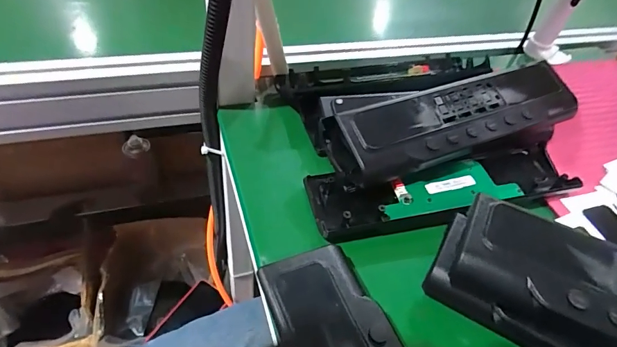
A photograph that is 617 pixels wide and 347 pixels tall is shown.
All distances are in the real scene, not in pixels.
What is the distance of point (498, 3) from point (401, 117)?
51.20 inches

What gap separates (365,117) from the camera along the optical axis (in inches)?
13.20

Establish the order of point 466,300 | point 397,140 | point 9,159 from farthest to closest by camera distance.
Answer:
point 9,159 → point 397,140 → point 466,300

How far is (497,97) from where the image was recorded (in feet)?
1.194

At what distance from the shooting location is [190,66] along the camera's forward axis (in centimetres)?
45.8

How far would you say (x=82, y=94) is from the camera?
0.433 metres

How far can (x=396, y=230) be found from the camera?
321 millimetres

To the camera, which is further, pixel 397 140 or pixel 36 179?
pixel 36 179

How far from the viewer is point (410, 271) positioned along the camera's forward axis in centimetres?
30.7

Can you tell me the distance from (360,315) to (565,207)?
0.240m

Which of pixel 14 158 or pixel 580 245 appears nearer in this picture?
pixel 580 245

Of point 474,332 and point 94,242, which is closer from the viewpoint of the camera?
point 474,332

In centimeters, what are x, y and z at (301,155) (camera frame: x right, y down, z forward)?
(-0.7, -1.8, 38.3)

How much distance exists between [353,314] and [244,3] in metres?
0.281

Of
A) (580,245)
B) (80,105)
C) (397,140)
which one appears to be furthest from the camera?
(80,105)

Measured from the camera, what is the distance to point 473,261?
248 mm

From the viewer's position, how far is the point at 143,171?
106.9cm

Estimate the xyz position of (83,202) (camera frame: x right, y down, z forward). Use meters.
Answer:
(-0.590, 0.075, 1.016)

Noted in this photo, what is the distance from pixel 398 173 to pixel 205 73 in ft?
0.836

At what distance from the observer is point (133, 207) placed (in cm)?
105.6

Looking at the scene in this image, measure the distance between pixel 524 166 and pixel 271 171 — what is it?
0.821 ft

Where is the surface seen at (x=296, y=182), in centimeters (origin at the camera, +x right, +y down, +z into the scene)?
(-1.1, 0.8, 35.7)

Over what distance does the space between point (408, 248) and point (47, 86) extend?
1.340 ft
